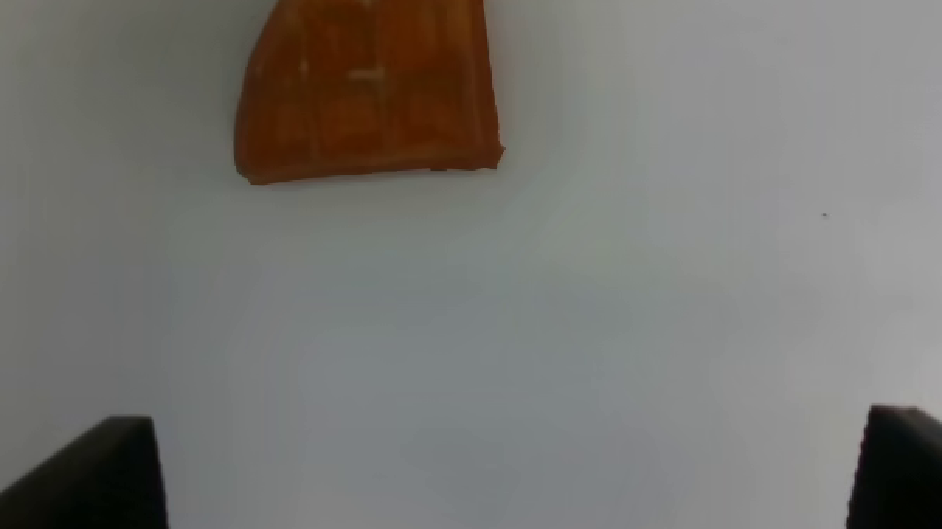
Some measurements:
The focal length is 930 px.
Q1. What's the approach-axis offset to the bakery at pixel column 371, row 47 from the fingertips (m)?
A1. 0.186

